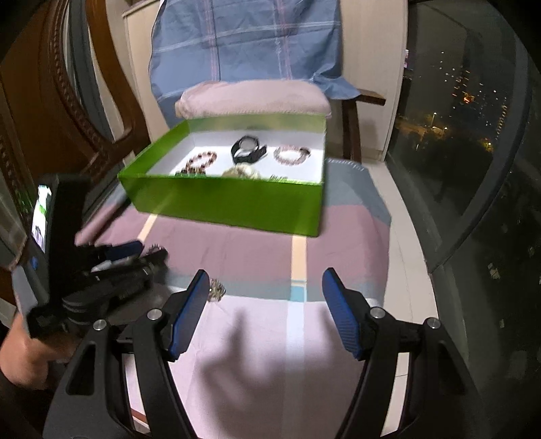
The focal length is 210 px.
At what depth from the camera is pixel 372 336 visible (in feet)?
0.21

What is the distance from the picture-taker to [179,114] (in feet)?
1.49

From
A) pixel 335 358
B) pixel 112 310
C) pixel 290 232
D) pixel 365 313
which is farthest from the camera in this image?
pixel 290 232

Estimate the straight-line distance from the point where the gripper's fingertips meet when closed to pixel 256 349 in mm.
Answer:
75

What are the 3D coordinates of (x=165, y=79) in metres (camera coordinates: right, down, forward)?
(-0.486, -0.669, 0.735)

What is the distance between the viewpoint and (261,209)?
211mm

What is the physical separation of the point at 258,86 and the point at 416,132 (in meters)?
0.79

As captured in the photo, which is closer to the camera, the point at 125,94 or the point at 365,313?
the point at 365,313

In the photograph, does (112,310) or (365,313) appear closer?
(365,313)

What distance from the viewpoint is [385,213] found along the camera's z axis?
272 mm

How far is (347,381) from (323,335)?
0.160ft

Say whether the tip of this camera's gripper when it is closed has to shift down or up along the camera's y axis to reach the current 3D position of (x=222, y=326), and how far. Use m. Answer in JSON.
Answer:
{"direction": "down", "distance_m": 0.059}

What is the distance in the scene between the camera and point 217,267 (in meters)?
0.21

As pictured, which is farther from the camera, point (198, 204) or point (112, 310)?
point (198, 204)

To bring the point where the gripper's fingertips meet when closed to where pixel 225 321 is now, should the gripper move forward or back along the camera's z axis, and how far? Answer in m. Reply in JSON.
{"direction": "forward", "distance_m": 0.039}

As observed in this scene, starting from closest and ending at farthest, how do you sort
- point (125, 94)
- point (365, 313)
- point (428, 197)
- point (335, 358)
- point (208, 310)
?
point (365, 313), point (335, 358), point (208, 310), point (125, 94), point (428, 197)

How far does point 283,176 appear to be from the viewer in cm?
30.9

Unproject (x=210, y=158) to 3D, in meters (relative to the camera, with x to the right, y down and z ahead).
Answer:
(-0.103, -0.111, 0.357)

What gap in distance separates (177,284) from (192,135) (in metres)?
0.31

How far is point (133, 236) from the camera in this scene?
0.25 meters

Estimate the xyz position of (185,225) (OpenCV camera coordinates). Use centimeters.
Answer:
(-10.5, 0.7, 25.3)

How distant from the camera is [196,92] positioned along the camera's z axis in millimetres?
480

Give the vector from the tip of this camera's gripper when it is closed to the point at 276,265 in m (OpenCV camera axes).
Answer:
(0.008, 0.010, 0.077)

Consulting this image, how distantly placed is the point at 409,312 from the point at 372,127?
0.94 metres

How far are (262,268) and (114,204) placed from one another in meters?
0.26

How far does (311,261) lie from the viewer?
8.06 inches

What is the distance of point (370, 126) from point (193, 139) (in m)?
0.99
